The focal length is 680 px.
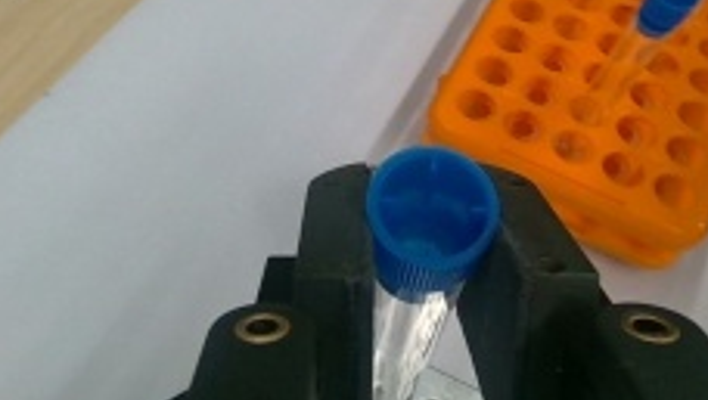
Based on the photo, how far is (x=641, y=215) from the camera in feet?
0.885

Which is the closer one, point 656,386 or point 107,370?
point 656,386

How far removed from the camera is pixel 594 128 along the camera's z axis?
0.949 ft

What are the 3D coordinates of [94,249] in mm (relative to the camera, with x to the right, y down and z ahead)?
(-116, 22, 302)

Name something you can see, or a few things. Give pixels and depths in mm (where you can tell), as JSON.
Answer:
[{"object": "orange rack", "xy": [603, 69]}, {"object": "blue cap", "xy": [433, 221], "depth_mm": 93}]

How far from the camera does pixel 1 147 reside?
326 millimetres

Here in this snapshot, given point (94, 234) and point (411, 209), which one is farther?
point (94, 234)

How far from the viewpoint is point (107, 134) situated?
0.333 meters

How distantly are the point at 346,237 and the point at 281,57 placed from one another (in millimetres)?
292

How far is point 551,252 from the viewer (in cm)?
8.1

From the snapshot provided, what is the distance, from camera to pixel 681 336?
0.071m

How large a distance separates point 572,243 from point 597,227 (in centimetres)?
22.5

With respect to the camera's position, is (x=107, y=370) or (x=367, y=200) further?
(x=107, y=370)

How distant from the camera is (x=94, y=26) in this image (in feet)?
1.300

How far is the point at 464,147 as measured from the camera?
286mm

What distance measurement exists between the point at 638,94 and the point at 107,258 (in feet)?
0.828

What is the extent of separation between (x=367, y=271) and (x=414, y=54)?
30.5cm

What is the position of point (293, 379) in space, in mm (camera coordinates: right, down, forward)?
(-6, 17, 64)
